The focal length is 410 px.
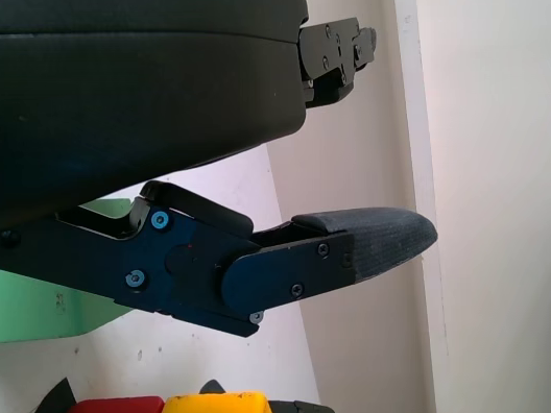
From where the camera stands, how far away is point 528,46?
0.421 m

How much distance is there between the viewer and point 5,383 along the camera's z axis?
15.9 cm

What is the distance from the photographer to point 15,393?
0.163 metres

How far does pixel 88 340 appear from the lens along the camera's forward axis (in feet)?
0.675

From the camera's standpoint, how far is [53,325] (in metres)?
0.140

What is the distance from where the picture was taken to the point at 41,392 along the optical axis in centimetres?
17.4

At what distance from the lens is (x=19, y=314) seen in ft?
0.471

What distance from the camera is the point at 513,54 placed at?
426 millimetres

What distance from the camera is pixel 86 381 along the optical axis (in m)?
0.201
